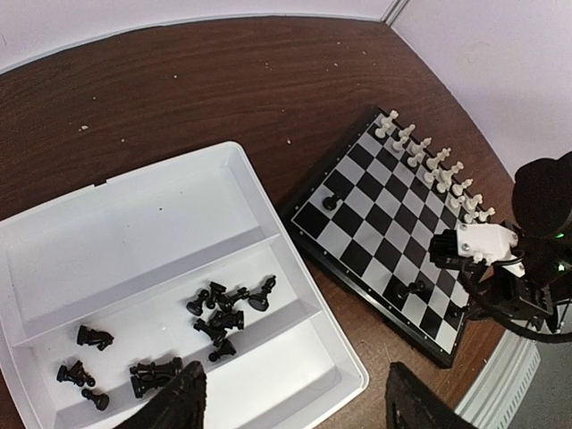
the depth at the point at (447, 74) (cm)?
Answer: around 65.8 centimetres
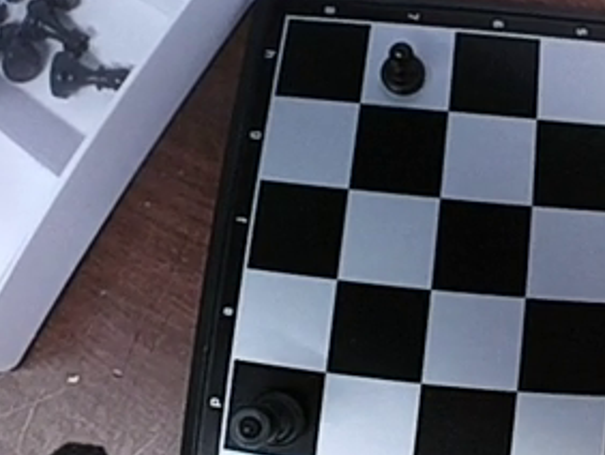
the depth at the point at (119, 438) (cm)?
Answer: around 26.6 centimetres
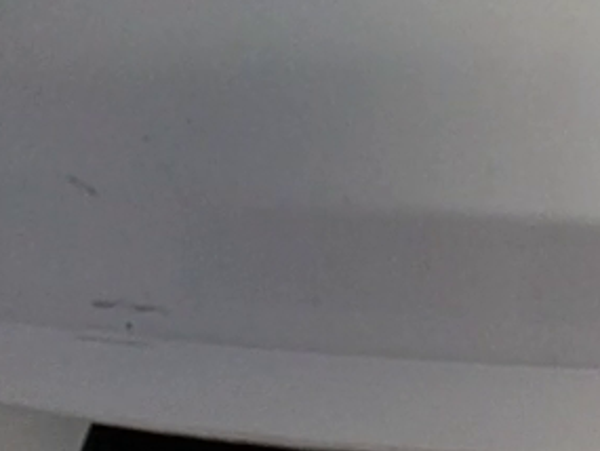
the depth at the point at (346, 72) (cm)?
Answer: around 9.3 centimetres
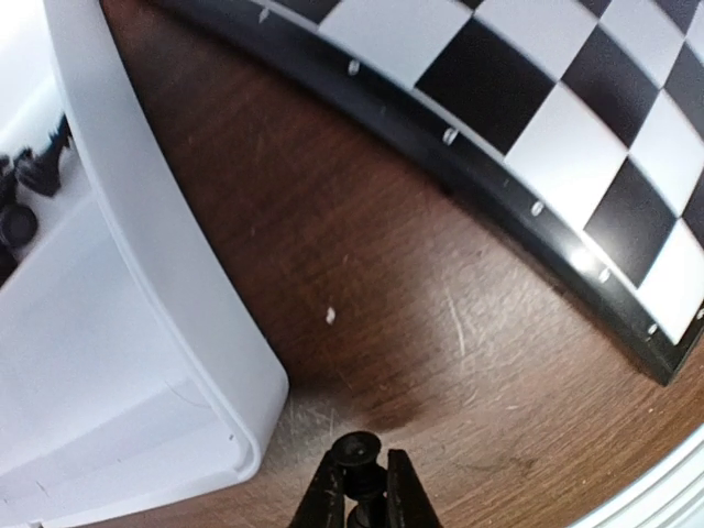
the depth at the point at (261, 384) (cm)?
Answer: around 9.7 centimetres
